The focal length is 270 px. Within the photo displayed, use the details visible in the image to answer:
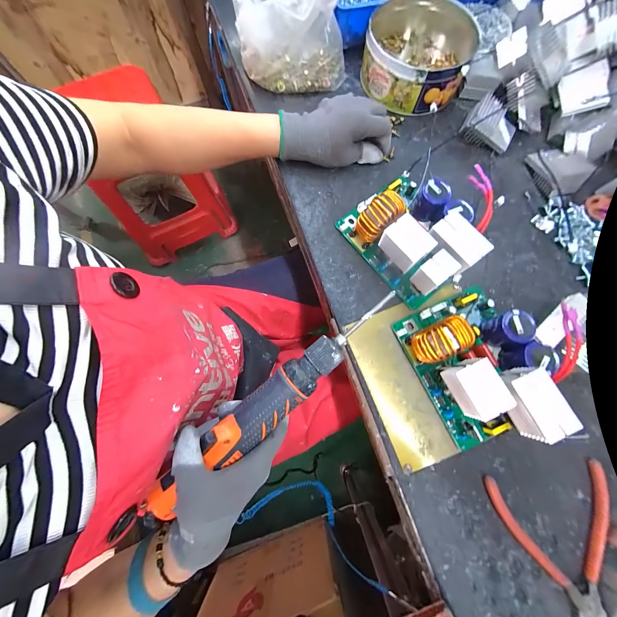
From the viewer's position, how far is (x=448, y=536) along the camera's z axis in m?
0.270

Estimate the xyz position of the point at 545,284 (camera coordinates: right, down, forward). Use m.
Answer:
(0.295, -0.030, 0.332)

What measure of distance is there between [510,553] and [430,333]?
23.1 cm

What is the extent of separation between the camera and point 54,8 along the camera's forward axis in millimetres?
847

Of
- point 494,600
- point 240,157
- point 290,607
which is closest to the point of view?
point 494,600

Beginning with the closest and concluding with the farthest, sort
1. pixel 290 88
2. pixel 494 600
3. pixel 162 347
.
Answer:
pixel 162 347
pixel 494 600
pixel 290 88

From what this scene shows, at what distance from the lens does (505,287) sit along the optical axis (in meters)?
0.333

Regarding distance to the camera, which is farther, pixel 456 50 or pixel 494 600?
pixel 456 50

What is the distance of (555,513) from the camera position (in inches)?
10.81

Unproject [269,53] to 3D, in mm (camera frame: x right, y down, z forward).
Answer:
(-54, -353, 368)

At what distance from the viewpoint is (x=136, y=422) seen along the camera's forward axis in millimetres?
203

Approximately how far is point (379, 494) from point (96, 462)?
971 millimetres

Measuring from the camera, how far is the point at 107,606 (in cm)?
25.3

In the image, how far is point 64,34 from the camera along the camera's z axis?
0.906 meters

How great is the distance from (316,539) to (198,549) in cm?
67.3

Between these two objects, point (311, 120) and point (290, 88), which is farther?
point (290, 88)

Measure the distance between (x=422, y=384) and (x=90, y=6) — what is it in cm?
145.0

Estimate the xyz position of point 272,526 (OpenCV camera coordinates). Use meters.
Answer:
(-0.125, 0.753, 0.919)

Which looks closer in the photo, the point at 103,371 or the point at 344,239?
the point at 103,371

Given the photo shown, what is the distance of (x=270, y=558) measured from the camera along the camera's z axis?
734 mm

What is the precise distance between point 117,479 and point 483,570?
13.39 inches

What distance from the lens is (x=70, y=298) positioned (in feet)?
0.617

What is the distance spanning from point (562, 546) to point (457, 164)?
0.461 m
